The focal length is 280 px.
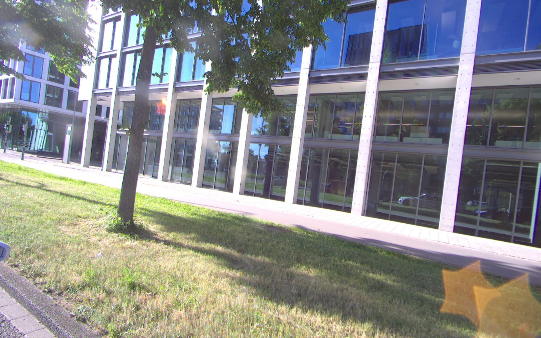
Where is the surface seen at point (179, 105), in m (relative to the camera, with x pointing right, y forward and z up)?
(-8.62, 25.82, 6.38)

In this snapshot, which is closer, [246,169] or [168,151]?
[246,169]

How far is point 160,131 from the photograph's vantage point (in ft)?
81.1

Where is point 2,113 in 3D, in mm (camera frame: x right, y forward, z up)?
(-44897, 46282, 10078)

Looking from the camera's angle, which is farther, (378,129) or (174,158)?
(174,158)

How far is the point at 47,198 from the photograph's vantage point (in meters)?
7.66

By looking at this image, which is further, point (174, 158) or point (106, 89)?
point (106, 89)

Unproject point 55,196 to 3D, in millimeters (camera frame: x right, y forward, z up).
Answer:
(-6369, 8208, -553)

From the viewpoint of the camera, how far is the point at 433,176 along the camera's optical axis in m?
13.8

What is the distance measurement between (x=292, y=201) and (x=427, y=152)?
7.22 metres

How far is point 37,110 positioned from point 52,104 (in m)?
2.42

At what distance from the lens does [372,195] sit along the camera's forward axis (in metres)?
16.7

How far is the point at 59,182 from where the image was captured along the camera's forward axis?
12.5 m

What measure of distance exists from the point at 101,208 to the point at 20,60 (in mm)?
8326

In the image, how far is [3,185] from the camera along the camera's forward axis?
8584 mm

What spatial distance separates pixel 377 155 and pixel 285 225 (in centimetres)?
1020

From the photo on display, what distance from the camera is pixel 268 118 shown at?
7031mm

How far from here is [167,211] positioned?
846cm

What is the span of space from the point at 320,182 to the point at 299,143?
13.8ft

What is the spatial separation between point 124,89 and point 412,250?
2585cm

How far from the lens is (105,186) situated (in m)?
14.2

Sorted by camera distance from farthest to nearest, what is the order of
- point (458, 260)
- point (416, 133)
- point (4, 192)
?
point (416, 133) > point (4, 192) > point (458, 260)

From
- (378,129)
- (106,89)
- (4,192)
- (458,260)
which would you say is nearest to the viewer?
(458,260)
